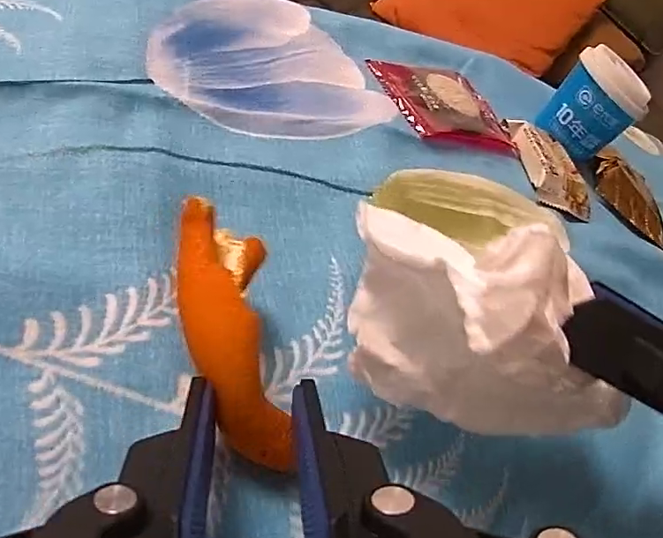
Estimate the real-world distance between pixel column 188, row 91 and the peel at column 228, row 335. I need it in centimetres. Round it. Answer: 12cm
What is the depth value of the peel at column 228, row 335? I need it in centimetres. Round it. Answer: 13cm
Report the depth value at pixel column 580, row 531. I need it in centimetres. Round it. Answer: 17cm
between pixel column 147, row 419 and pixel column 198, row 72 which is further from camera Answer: pixel column 198, row 72
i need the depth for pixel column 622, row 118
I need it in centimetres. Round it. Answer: 31cm
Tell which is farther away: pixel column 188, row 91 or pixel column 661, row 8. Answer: pixel column 661, row 8
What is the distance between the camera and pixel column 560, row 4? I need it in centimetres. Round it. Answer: 105cm
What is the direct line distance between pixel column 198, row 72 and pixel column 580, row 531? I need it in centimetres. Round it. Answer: 24cm
